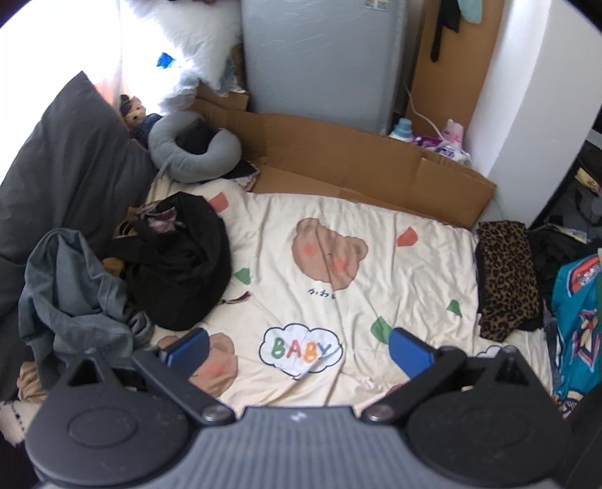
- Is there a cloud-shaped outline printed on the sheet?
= Yes, a cloud outline is printed on the sheet.
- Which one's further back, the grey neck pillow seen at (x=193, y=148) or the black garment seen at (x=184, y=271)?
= grey neck pillow
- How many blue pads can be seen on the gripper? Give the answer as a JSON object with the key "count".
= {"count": 2}
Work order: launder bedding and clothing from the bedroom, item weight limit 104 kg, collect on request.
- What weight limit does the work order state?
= 104 kg
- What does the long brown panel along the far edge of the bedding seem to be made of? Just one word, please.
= Cardboard
